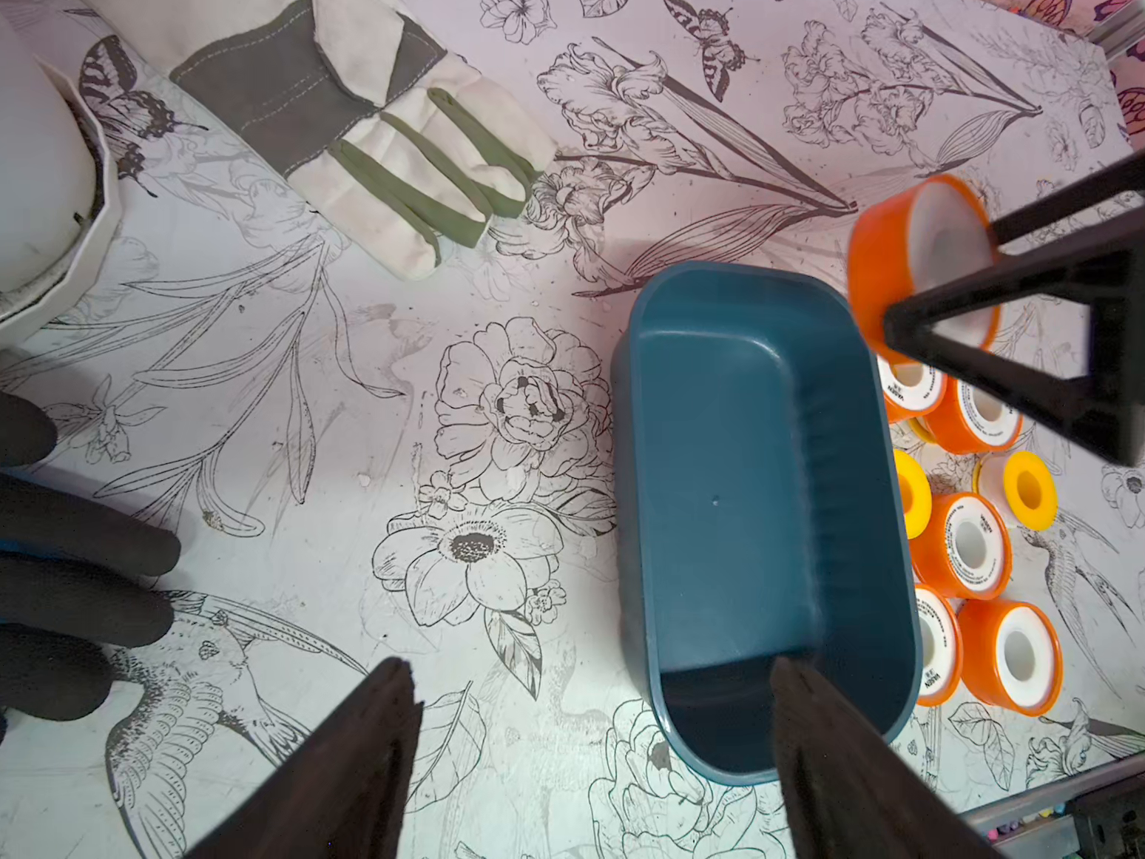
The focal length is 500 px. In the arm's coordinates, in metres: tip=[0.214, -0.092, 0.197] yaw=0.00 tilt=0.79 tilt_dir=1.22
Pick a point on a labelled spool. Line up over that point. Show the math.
Labelled spool: at (959, 552)
Going straight down, the gripper lands at: (483, 599)
Gap right in the image ≈ 0.351 m
Gap up in the image ≈ 0.023 m
Image right, in the arm's axes = (cos(yaw), sin(yaw)) = (cos(0.00), sin(0.00)) = (1.000, 0.000)
Image up, in the arm's axes = (-sin(yaw), cos(yaw)) = (0.000, 1.000)
Move = gap right × image right + gap up × image up = 0.351 × (1.000, 0.000) + 0.023 × (0.000, 1.000) = (0.351, 0.023) m
New position = tip + move = (0.214, -0.092) + (0.351, 0.023) = (0.565, -0.069) m
Length of the move = √(0.351² + 0.023²) = 0.352 m
Lined up before moving (within 0.02 m)? 0.352 ≥ 0.02, so no
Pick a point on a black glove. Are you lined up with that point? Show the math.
Black glove: at (62, 604)
Going straight down, the gripper lands at: (483, 599)
Gap right in the image ≈ -0.171 m
Gap up in the image ≈ 0.004 m
Image right, in the arm's axes = (cos(yaw), sin(yaw)) = (cos(0.00), sin(0.00)) = (1.000, 0.000)
Image up, in the arm's axes = (-sin(yaw), cos(yaw)) = (0.000, 1.000)
Move = gap right × image right + gap up × image up = -0.171 × (1.000, 0.000) + 0.004 × (0.000, 1.000) = (-0.171, 0.004) m
New position = tip + move = (0.214, -0.092) + (-0.171, 0.004) = (0.043, -0.088) m
Length of the move = √((-0.171)² + 0.004²) = 0.171 m
Lined up (within 0.02 m)? 0.171 ≥ 0.02, so no
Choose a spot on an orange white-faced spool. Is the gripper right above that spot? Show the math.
Orange white-faced spool: at (940, 638)
Going straight down, the gripper lands at: (483, 599)
Gap right in the image ≈ 0.304 m
Gap up in the image ≈ -0.030 m
Image right, in the arm's axes = (cos(yaw), sin(yaw)) = (cos(0.00), sin(0.00)) = (1.000, 0.000)
Image up, in the arm's axes = (-sin(yaw), cos(yaw)) = (0.000, 1.000)
Move = gap right × image right + gap up × image up = 0.304 × (1.000, 0.000) + (-0.030) × (0.000, 1.000) = (0.304, -0.030) m
New position = tip + move = (0.214, -0.092) + (0.304, -0.030) = (0.518, -0.122) m
Length of the move = √(0.304² + (-0.030)²) = 0.305 m
Lined up (within 0.02 m)? 0.305 ≥ 0.02, so no
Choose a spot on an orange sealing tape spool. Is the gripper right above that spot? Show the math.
Orange sealing tape spool: at (1014, 672)
Going straight down, the gripper lands at: (483, 599)
Gap right in the image ≈ 0.381 m
Gap up in the image ≈ -0.056 m
Image right, in the arm's axes = (cos(yaw), sin(yaw)) = (cos(0.00), sin(0.00)) = (1.000, 0.000)
Image up, in the arm's axes = (-sin(yaw), cos(yaw)) = (0.000, 1.000)
Move = gap right × image right + gap up × image up = 0.381 × (1.000, 0.000) + (-0.056) × (0.000, 1.000) = (0.381, -0.056) m
New position = tip + move = (0.214, -0.092) + (0.381, -0.056) = (0.595, -0.148) m
Length of the move = √(0.381² + (-0.056)²) = 0.385 m
Lined up (within 0.02 m)? 0.385 ≥ 0.02, so no
